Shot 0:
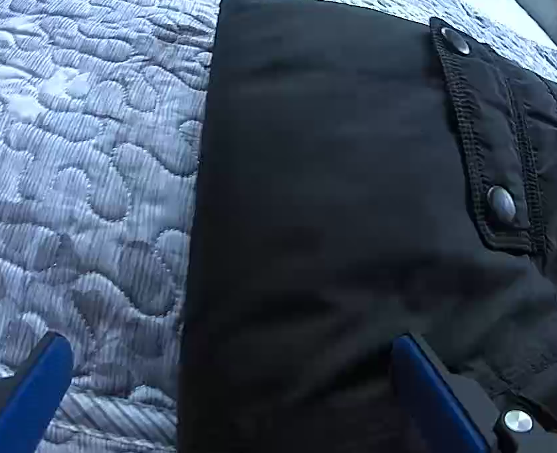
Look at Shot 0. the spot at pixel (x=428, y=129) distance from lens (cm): 15.6
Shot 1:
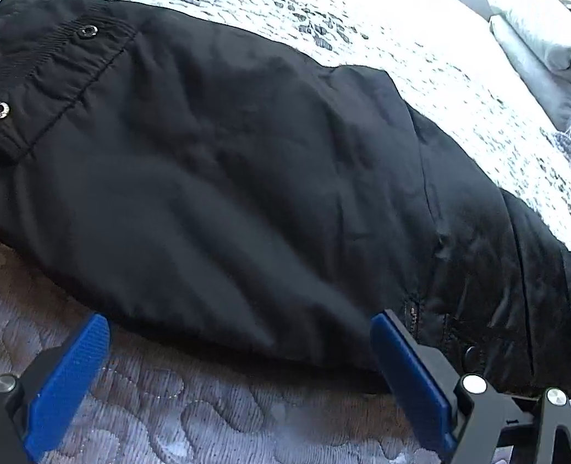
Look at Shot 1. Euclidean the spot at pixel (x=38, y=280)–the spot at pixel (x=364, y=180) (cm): 18.7
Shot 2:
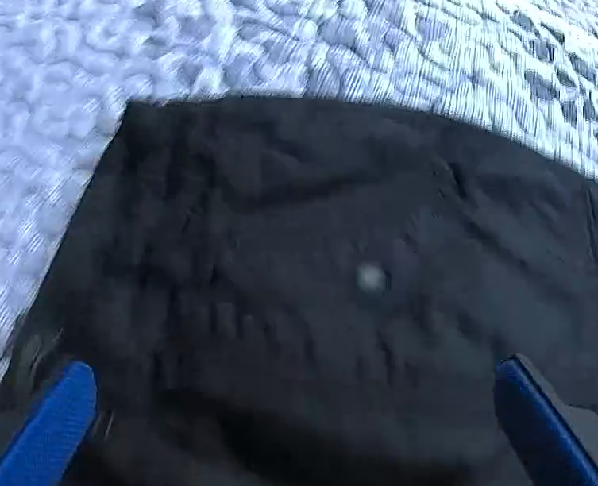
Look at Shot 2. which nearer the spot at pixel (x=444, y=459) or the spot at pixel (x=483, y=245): spot at pixel (x=444, y=459)
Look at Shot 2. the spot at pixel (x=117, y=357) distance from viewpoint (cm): 22.1
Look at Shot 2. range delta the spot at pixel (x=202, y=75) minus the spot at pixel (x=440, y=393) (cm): 5.0
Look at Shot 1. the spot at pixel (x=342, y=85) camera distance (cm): 23.6
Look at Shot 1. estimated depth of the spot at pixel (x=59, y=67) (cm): 14.1
